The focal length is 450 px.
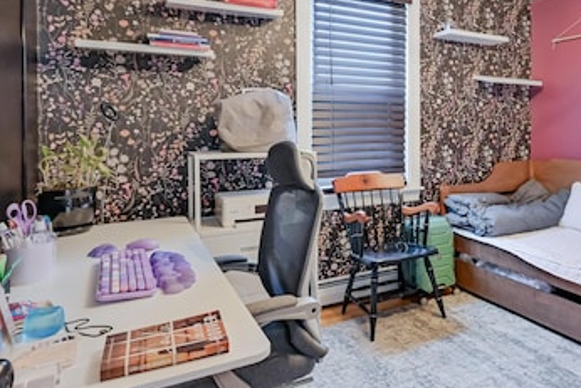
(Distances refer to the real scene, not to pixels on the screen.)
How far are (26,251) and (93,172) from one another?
3.09ft

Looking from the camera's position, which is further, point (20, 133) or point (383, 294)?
point (383, 294)

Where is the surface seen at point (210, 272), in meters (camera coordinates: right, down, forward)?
(-0.25, 0.26, 1.70)

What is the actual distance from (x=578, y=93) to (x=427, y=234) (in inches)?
67.8

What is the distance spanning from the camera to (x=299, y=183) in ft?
5.57

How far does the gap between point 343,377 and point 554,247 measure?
1.48m

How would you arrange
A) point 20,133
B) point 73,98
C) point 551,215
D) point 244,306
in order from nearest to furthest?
point 244,306, point 20,133, point 73,98, point 551,215

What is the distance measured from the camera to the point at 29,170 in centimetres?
232

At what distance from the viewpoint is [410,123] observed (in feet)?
10.5

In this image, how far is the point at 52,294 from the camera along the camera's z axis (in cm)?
160

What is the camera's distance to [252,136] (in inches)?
98.6

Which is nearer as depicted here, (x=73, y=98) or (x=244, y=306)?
(x=244, y=306)

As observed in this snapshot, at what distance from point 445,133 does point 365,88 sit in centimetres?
78

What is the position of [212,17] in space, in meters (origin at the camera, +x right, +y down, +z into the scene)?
(-0.44, -1.05, 2.68)

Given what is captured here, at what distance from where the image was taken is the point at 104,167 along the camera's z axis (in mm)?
2533

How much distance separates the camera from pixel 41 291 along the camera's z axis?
164 cm

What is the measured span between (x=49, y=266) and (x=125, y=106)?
113cm

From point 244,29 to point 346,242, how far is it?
1561 mm

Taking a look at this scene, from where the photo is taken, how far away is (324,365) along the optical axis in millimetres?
2392

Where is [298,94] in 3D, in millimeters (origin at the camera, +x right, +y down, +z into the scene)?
(68, -652, 2892)

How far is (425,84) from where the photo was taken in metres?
3.20

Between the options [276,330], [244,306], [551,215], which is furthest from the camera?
[551,215]

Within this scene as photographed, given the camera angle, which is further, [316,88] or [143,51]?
[316,88]
